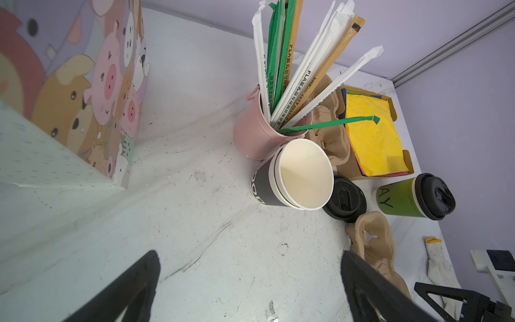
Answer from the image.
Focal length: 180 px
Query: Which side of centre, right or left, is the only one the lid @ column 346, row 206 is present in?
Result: right
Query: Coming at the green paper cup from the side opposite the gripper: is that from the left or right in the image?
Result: right
